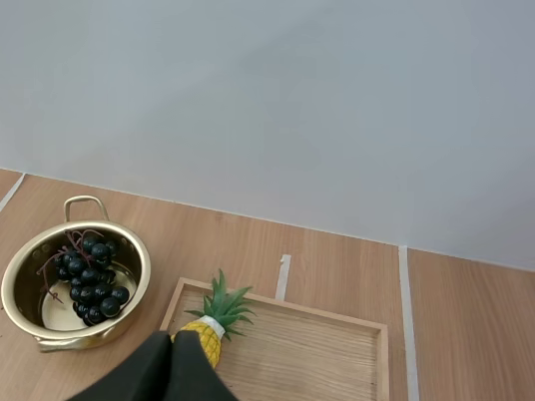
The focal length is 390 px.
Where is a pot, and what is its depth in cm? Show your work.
Location: (24, 271)
Endpoints: (30, 333), (129, 230)
Size in the image = √((129 - 30)² + (333 - 230)²) = 143 px
True size ≈ 15.9 cm
Distance = focal length × true size / size in the image = 390 × 15.9 / 143 = 43.4 cm
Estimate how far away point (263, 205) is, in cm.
57.4
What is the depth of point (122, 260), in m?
0.50
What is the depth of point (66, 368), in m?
0.44
